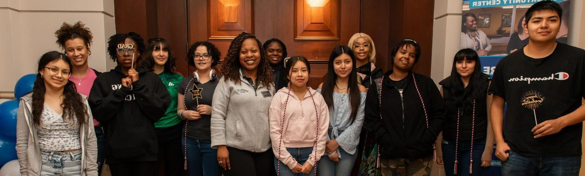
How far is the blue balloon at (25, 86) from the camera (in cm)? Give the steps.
Endpoints: (36, 74), (15, 98)
Physical size ≈ 23.5 cm
Size in the image = √((36 − 15)² + (98 − 74)²) = 32 px
Focal length ≈ 360 px
Distance = focal length × physical size / size in the image = 360 × 23.5 / 32 = 264.4 cm
